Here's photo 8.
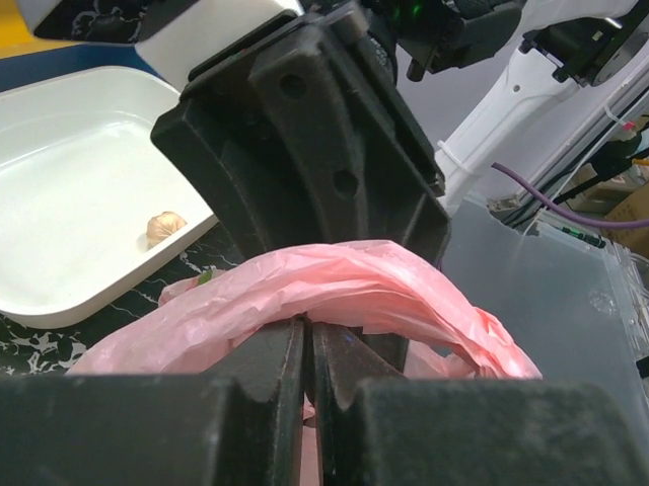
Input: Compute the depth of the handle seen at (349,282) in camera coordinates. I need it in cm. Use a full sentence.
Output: The distance between the lens and the handle seen at (349,282) is 10.0 cm.
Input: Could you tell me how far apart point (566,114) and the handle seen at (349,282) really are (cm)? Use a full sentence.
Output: Measured in 3D, the distance from point (566,114) to the handle seen at (349,282) is 76.4 cm.
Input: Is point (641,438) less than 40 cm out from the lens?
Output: no
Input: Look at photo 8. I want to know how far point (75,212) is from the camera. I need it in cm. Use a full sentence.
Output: The z-distance from the camera to point (75,212) is 51.8 cm.
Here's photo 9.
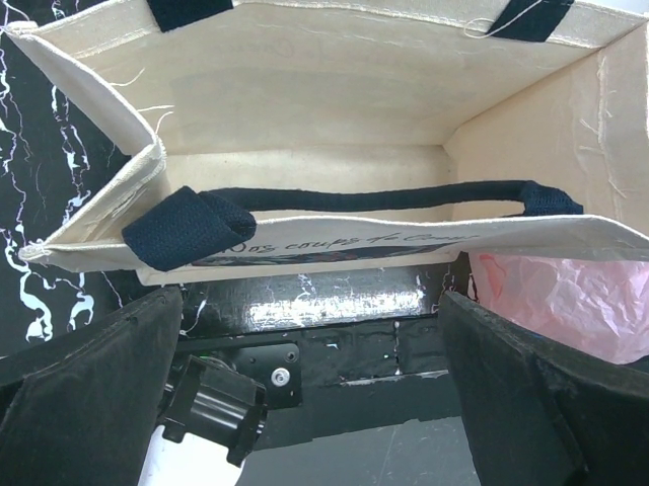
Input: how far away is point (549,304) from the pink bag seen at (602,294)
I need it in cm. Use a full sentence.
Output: The vector from the pink bag seen at (602,294) to point (549,304) has a length of 4.0 cm.
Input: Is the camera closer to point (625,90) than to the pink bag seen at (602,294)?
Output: yes
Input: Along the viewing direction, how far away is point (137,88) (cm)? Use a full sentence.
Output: The range from the camera to point (137,88) is 26.4 cm.
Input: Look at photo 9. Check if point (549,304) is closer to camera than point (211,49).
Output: no
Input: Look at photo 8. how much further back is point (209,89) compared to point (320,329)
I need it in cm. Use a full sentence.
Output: Point (209,89) is more remote from the camera than point (320,329) by 4.0 cm.
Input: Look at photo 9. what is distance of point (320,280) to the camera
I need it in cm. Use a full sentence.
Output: Point (320,280) lies at roughly 46.8 cm from the camera.
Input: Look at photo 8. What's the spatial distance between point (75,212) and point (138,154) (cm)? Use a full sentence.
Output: The actual distance between point (75,212) and point (138,154) is close to 13.3 cm.
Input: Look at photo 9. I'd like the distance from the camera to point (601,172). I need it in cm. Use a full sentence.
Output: Point (601,172) is at a depth of 27.7 cm.
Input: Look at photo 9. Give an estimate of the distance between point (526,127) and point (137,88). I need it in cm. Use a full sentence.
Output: From point (526,127) to point (137,88) it is 28.1 cm.
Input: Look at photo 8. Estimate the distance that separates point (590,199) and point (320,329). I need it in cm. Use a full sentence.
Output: distance from point (590,199) to point (320,329) is roughly 290.4 cm
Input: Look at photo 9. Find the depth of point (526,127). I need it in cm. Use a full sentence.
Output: Point (526,127) appears at a camera distance of 34.1 cm.
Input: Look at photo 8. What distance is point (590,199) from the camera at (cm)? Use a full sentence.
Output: From the lens, point (590,199) is about 255.2 cm away.
